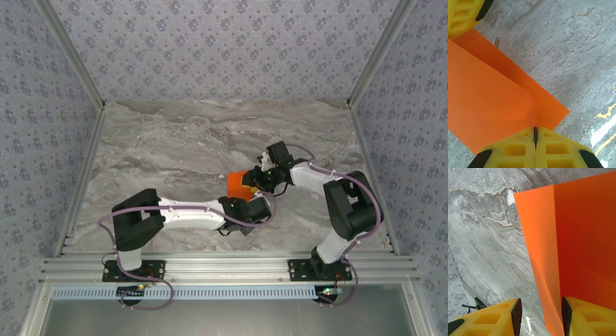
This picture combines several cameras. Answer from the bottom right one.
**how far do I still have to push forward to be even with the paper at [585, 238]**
about 3 centimetres

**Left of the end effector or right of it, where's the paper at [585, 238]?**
right

